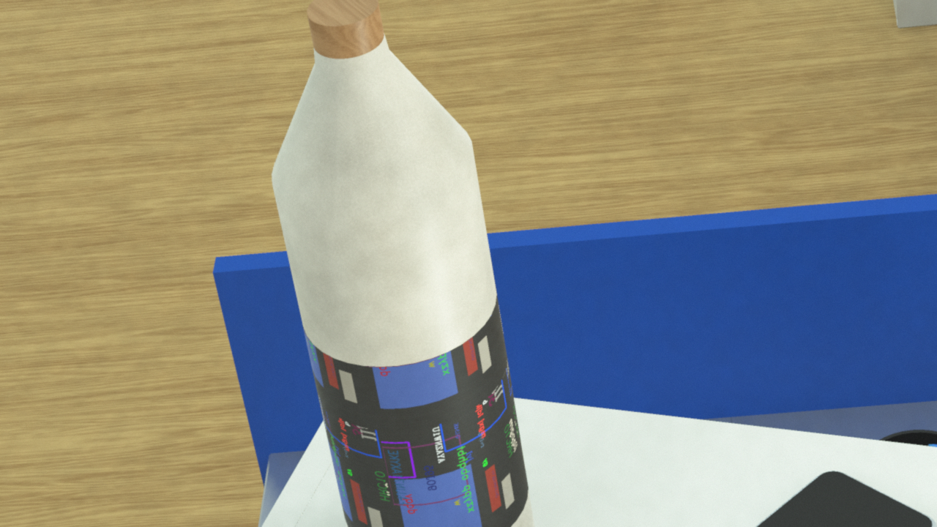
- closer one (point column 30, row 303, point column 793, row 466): point column 793, row 466
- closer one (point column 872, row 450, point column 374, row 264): point column 374, row 264
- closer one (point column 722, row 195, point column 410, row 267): point column 410, row 267
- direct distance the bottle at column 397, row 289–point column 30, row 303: 9 feet
